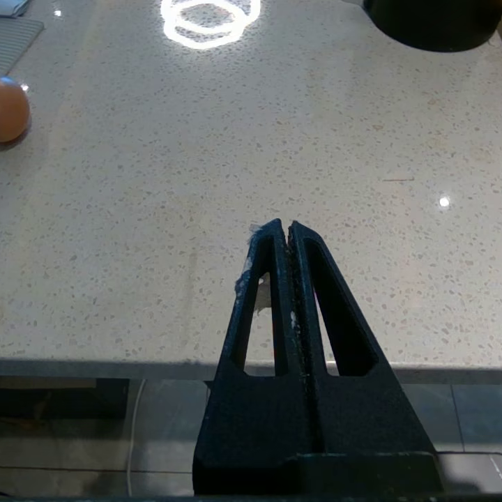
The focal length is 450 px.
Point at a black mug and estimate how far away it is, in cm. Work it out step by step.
Location: (440, 25)
Edge pixels: (376, 26), (496, 26)
Apparent span = 496 - 376 = 120 px
Physical span ~ 11.5 cm
Depth = focal length * physical span / apparent span = 450 * 11.5 / 120 = 43.1 cm
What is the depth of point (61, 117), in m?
0.40
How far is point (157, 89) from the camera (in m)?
0.42
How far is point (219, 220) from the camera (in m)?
0.34
